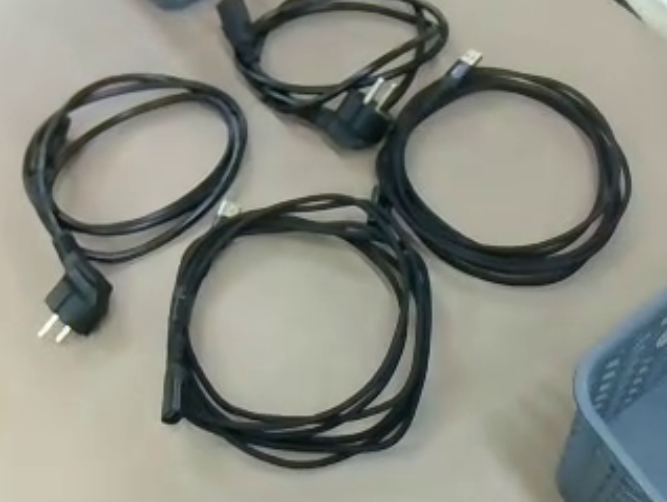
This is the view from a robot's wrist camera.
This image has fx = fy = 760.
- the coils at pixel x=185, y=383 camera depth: 42.3 cm
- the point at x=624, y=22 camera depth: 57.2 cm
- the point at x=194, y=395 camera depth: 42.6 cm
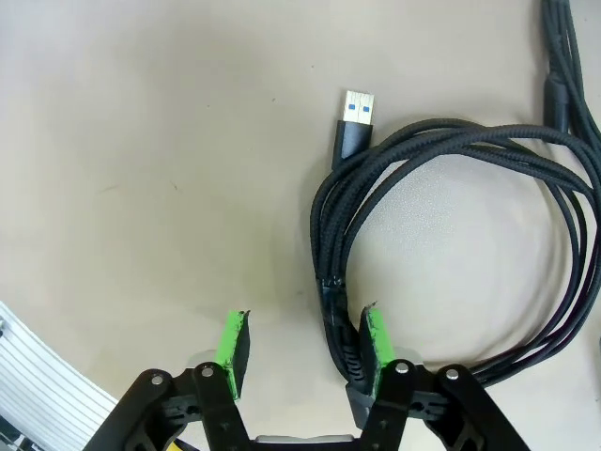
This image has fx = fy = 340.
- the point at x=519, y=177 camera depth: 14.3 cm
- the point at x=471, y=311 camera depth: 17.0 cm
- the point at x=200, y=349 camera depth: 17.6 cm
